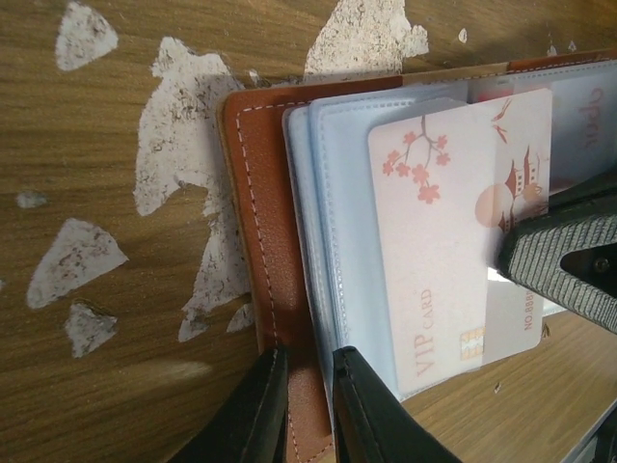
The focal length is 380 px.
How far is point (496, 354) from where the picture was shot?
12.6cm

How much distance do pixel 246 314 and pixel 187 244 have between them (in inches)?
0.92

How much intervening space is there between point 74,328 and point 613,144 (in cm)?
17.5

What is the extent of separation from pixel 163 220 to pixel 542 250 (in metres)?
0.100

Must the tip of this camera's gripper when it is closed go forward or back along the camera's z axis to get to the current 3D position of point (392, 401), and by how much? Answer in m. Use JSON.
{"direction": "back", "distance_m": 0.030}

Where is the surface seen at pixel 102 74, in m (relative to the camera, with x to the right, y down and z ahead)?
(-0.036, -0.028, 0.065)

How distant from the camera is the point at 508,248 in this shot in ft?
0.360

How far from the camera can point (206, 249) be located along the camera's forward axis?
3.25 inches

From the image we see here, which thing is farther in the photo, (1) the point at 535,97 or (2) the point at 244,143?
(1) the point at 535,97

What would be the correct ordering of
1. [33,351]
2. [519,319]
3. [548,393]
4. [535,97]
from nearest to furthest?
1. [33,351]
2. [535,97]
3. [519,319]
4. [548,393]

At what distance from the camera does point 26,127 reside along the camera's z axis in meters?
0.061

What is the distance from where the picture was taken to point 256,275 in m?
0.086

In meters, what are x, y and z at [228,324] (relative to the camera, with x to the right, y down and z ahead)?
(-0.018, 0.021, 0.089)

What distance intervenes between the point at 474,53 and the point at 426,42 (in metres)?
0.026

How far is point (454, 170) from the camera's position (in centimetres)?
10.0

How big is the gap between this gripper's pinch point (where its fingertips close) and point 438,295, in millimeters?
43

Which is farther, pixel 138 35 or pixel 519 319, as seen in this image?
pixel 519 319

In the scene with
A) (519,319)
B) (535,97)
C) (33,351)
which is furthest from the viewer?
(519,319)

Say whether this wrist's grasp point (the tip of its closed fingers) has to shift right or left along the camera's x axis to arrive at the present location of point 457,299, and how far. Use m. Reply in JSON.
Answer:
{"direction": "right", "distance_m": 0.044}

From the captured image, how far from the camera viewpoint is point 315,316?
0.094 m

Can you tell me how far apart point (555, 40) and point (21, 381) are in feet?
0.694

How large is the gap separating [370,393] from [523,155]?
0.266ft

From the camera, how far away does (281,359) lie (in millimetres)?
87

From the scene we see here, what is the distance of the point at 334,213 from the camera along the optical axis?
0.285ft

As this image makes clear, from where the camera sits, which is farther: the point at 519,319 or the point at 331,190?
the point at 519,319

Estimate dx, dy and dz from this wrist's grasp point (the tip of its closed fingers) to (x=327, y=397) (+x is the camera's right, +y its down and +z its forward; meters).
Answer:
(0.005, 0.010, 0.008)

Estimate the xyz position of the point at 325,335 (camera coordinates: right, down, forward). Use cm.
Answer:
(0.5, 2.5, 9.6)
